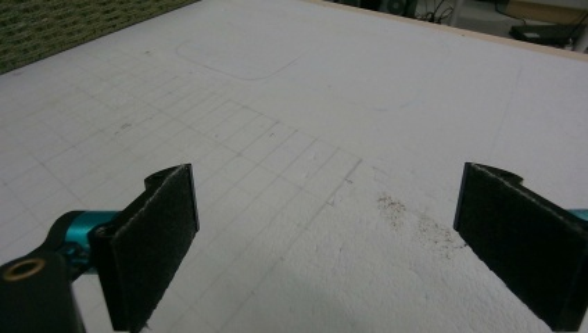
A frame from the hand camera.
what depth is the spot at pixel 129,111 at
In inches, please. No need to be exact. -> Roughly 11 inches
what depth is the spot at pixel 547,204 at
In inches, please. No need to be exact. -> Roughly 3 inches
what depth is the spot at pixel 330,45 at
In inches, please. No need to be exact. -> Roughly 14 inches
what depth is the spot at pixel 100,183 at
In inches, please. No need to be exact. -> Roughly 8 inches
